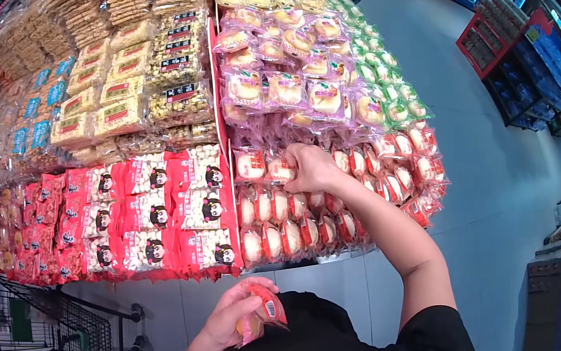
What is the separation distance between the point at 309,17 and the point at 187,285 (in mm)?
1515

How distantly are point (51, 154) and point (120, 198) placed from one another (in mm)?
194

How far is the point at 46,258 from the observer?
0.329 meters

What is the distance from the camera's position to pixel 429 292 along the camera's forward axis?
0.273 meters

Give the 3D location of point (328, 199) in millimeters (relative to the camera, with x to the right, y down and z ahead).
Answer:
(108, 52, 533)

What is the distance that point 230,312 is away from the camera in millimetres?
302

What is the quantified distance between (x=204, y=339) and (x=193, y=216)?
0.688ft

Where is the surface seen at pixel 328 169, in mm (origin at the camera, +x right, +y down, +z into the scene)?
(86, -11, 431)

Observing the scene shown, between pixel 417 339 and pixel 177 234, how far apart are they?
1.364ft

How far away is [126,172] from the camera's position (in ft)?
1.395

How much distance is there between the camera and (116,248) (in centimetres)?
36.1

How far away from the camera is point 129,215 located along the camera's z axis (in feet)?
1.283

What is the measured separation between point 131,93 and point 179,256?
0.313m

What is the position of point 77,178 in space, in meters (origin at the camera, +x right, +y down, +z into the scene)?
(-0.460, -0.003, 0.414)

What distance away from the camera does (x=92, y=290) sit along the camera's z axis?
1168 millimetres

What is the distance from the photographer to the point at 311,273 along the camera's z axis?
1.542m

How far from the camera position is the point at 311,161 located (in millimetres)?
437
